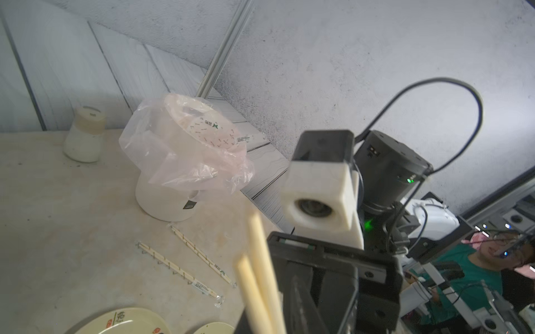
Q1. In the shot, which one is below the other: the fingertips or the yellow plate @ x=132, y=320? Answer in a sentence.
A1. The yellow plate @ x=132, y=320 appears below the fingertips in the shot.

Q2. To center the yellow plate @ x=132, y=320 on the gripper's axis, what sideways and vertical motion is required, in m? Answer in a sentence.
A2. To center the yellow plate @ x=132, y=320 on the tool axis, the gripper moves 0.232m left and 0.246m down.

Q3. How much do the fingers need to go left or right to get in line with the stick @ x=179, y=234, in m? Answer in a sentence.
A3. Lining my fingers up with the stick @ x=179, y=234 takes a sideways move of 0.233m left.

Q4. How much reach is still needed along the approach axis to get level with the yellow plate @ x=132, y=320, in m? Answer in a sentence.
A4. The yellow plate @ x=132, y=320 lies ahead of the gripper tips, along the gripper axis, by 0.111m.

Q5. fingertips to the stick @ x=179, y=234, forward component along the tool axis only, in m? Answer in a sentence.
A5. The fingertips would draw even with the stick @ x=179, y=234 after a forward move of 0.288m.

